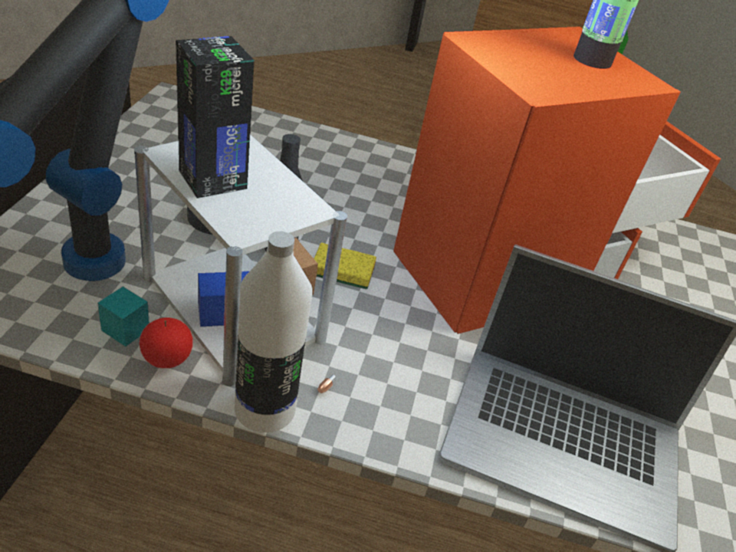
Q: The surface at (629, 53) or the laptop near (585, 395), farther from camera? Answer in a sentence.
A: Between the laptop near (585, 395) and the surface at (629, 53), the one that lies farther from the camera is the surface at (629, 53).
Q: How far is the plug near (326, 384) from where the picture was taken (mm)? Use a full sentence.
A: The distance between the camera and the plug near (326, 384) comes out to 1031 mm.
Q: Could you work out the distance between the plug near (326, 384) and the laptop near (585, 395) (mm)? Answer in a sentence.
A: The actual distance between the plug near (326, 384) and the laptop near (585, 395) is close to 415 mm.
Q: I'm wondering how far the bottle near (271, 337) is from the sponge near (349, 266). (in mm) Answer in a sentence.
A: From the sponge near (349, 266) to the bottle near (271, 337) it is 406 mm.
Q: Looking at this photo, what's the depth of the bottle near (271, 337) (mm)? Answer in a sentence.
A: Measured from the camera, the bottle near (271, 337) is 844 mm away.
